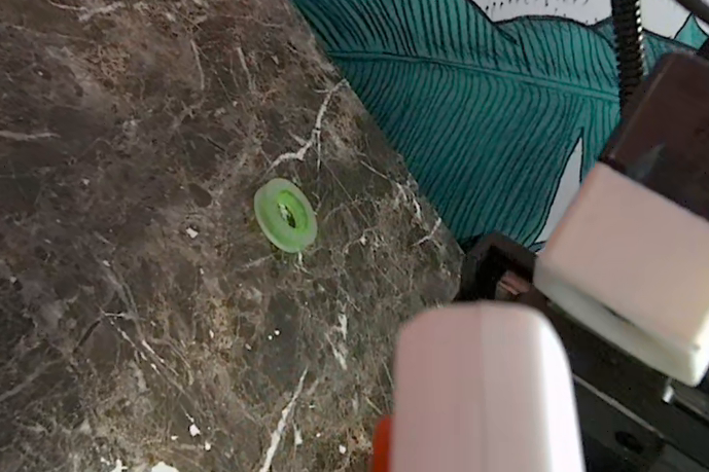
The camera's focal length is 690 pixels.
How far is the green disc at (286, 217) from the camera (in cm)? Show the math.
True span ≈ 5.2 cm
Edge pixels: (265, 183), (305, 248)
Span in the image = sqrt((305 - 265)^2 + (248 - 183)^2) = 76 px
Distance from the camera = focal length * true span / span in the image = 690 * 5.2 / 76 = 47.2 cm
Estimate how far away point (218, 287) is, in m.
0.42
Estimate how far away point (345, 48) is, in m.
0.76
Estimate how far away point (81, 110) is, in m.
0.39
